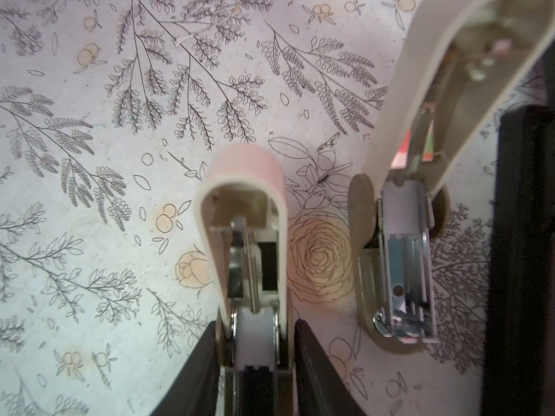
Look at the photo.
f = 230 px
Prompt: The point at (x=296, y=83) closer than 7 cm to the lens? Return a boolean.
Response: false

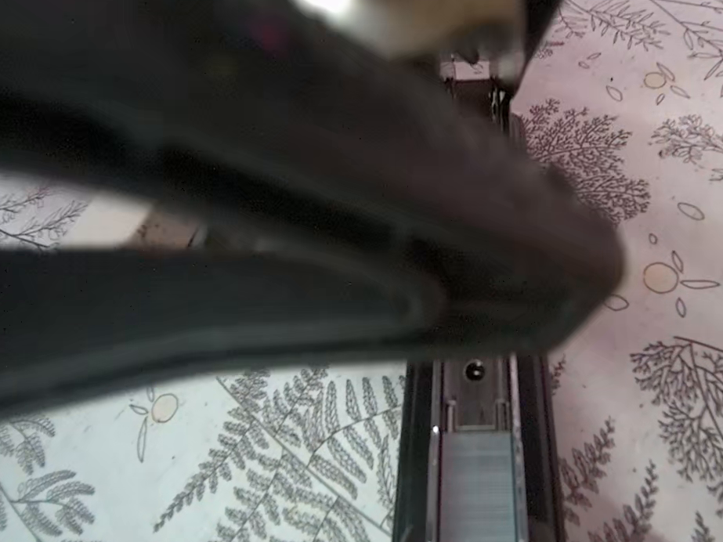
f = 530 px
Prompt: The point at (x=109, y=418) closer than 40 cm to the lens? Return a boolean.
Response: true

